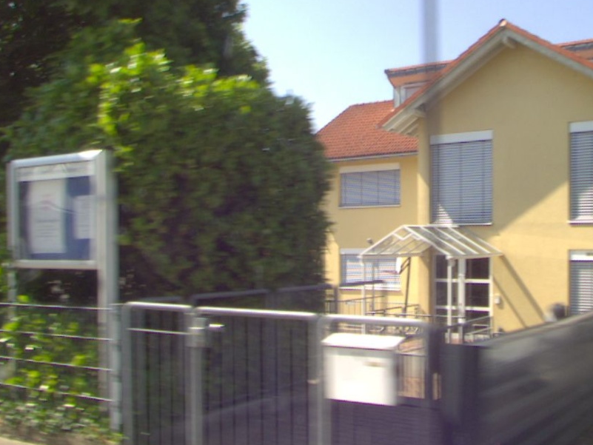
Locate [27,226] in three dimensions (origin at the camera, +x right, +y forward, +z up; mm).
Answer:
(-2063, 5867, -35)

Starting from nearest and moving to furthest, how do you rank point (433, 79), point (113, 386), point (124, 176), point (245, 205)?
1. point (433, 79)
2. point (113, 386)
3. point (124, 176)
4. point (245, 205)

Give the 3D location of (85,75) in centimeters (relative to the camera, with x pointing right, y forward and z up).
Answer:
(-161, 585, 108)

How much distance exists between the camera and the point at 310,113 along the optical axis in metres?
6.99

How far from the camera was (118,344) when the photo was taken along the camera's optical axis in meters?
5.02

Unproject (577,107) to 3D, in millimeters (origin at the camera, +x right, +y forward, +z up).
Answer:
(7236, 18278, 2847)

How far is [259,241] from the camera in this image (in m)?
6.30

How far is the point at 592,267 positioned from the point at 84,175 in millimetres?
15634

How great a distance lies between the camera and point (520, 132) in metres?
19.2

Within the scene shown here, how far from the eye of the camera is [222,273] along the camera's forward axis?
19.6ft

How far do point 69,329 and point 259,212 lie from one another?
181 cm

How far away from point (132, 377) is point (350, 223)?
82.1 feet

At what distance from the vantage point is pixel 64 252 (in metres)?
5.55

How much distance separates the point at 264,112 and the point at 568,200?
1399 cm

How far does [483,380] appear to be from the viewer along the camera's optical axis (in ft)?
54.1

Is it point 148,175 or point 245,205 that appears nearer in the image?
point 148,175

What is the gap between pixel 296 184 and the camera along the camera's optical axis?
6688 millimetres

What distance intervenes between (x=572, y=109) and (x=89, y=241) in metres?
15.8

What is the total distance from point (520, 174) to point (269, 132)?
14.3 metres

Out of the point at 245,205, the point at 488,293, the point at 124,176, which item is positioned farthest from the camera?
the point at 488,293

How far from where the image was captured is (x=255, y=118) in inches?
246

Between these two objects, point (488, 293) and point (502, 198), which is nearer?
point (502, 198)

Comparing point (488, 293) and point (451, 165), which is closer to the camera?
point (451, 165)
